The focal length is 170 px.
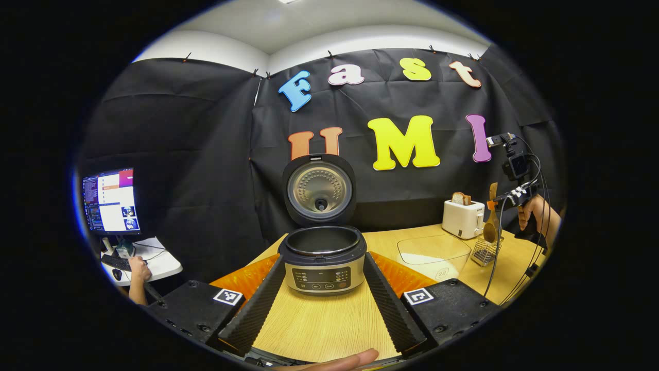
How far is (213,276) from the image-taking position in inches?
24.51

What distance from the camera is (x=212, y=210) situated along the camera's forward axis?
0.721m

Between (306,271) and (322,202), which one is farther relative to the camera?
(322,202)

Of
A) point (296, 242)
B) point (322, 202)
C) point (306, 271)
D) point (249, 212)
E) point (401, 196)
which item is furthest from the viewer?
point (249, 212)

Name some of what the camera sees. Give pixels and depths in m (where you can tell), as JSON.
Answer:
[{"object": "wooden table", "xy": [329, 319]}, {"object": "clear rice tray", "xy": [432, 254]}, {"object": "open rice cooker", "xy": [323, 259], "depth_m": 0.283}, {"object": "wire chopstick holder", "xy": [485, 251]}, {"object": "toaster", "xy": [462, 217], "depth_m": 0.457}]

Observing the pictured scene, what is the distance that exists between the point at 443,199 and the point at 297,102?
1.053 meters

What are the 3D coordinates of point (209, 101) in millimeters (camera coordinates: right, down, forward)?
(-735, -598, 664)

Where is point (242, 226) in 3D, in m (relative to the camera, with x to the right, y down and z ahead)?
(-0.510, 0.265, 0.850)

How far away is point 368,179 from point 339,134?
1.016ft

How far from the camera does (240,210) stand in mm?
852

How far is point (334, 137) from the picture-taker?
2.700 ft

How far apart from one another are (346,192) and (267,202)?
0.647 metres

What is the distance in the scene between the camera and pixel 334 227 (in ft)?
1.507

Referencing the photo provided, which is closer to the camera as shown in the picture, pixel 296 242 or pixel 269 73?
pixel 296 242

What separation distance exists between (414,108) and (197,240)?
135.9cm

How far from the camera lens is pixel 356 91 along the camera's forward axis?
75.9 cm

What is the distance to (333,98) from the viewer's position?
82.6cm

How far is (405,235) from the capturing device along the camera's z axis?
0.645 m
